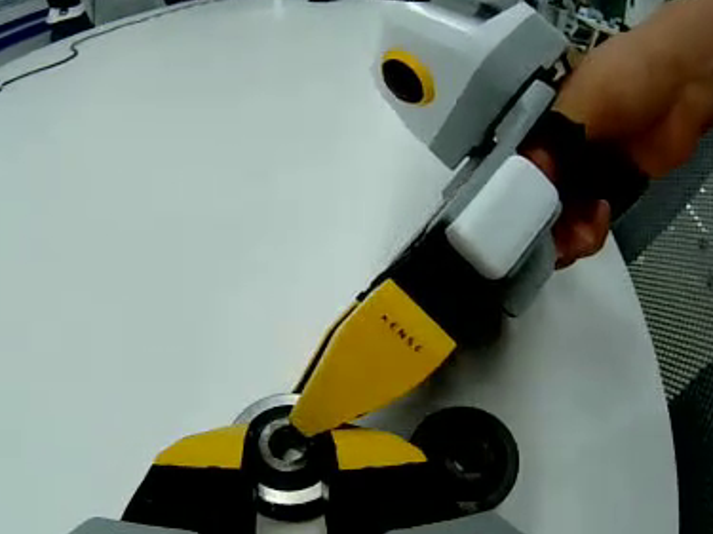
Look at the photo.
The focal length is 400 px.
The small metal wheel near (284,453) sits 4.9 in from the camera.
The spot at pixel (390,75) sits 6.3 in from the camera.
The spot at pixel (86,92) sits 16.1 in from the camera.
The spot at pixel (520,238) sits 4.3 in from the camera.
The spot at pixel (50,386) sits 5.4 in from the camera.
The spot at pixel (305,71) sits 18.3 in from the camera.
